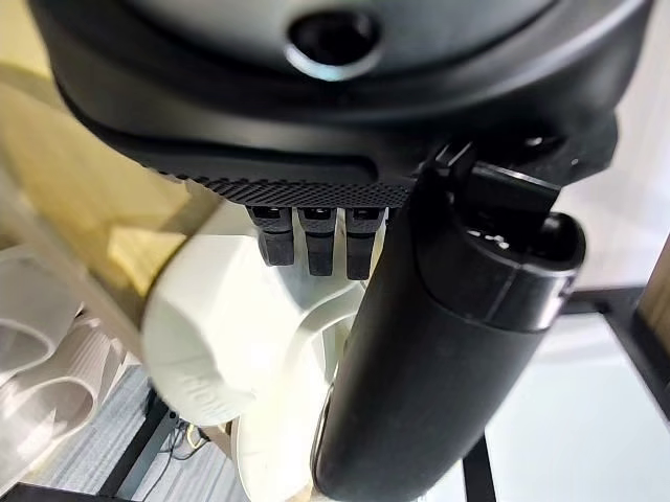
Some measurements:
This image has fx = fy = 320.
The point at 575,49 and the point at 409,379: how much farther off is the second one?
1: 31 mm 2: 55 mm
1
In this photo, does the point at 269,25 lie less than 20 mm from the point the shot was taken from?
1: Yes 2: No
2
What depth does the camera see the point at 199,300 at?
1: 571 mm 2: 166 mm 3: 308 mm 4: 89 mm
2
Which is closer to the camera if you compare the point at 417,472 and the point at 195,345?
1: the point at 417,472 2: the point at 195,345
1
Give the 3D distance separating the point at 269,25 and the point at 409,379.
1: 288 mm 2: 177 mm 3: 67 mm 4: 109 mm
3
